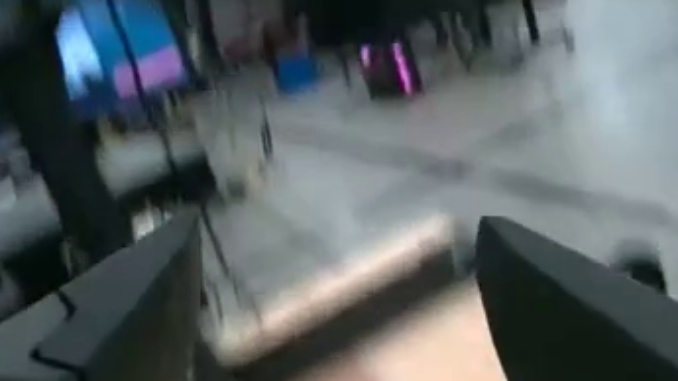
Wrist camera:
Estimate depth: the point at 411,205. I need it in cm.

329.7 cm

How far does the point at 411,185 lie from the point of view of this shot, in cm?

354.5 cm

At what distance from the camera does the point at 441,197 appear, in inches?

128.5 in

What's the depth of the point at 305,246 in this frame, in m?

3.225 m

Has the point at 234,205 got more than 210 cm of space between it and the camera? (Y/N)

Y

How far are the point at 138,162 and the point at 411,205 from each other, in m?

2.280 m

